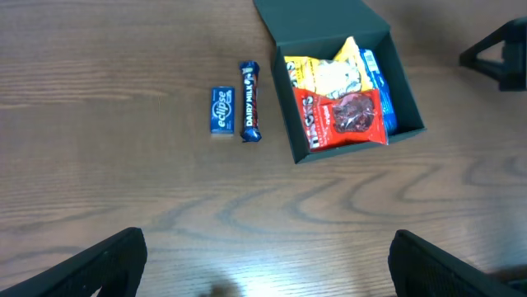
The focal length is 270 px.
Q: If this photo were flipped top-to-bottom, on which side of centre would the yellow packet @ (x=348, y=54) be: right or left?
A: right
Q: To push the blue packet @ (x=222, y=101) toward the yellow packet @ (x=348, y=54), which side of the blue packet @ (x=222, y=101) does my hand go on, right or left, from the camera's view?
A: left
